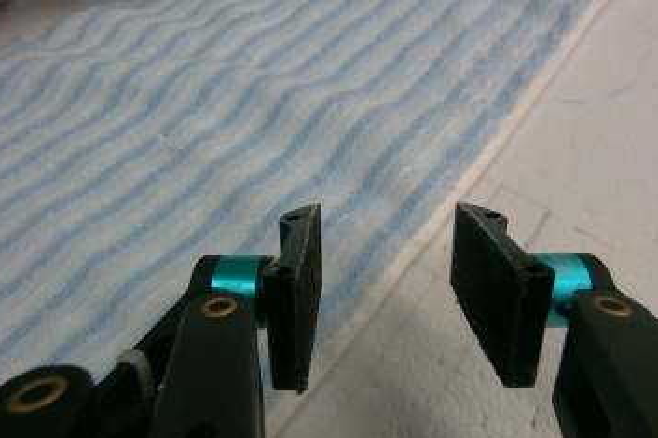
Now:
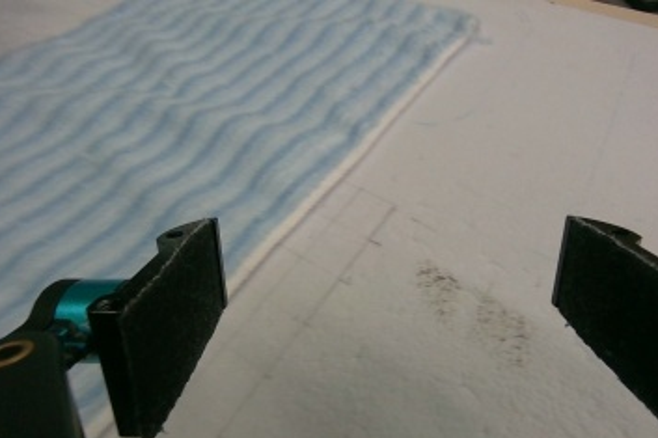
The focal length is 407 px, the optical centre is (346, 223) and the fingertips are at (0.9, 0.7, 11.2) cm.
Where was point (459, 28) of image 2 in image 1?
out of view
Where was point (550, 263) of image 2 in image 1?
out of view
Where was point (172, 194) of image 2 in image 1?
[269, 195]
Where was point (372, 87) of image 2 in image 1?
[501, 56]
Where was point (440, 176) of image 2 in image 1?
[606, 171]
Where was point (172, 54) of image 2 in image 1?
[250, 18]
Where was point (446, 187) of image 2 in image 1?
[615, 186]
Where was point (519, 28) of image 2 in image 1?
out of view
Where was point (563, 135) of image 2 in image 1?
out of view
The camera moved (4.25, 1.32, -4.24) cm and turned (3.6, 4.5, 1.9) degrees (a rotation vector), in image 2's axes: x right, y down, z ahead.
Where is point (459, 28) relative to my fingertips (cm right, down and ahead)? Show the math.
Match in image 1: out of view, so can't triangulate
Depth ≈ 30.0 cm
Right of the camera = (x - centre x) · depth / focal length = (459 - 346) · 30.0 / 407 = 8.3 cm
Down from the camera = (y - centre y) · depth / focal length = (28 - 223) · 30.0 / 407 = -14.4 cm
Offset = (right, down, depth) - fingertips = (8.3, -14.4, 30.0) - (0.9, 0.7, 11.2) = (7.4, -15.1, 18.8) cm
Is that point where the fingertips would close? no
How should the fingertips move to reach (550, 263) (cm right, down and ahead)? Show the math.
Match in image 1: out of view, so can't triangulate
Depth ≈ 17.2 cm
Right of the camera = (x - centre x) · depth / focal length = (550 - 346) · 17.2 / 407 = 8.6 cm
Down from the camera = (y - centre y) · depth / focal length = (263 - 223) · 17.2 / 407 = 1.7 cm
Offset = (right, down, depth) - fingertips = (8.6, 1.7, 17.2) - (0.9, 0.7, 11.2) = (7.7, 1.0, 6.0) cm
Is that point where the fingertips would close? no
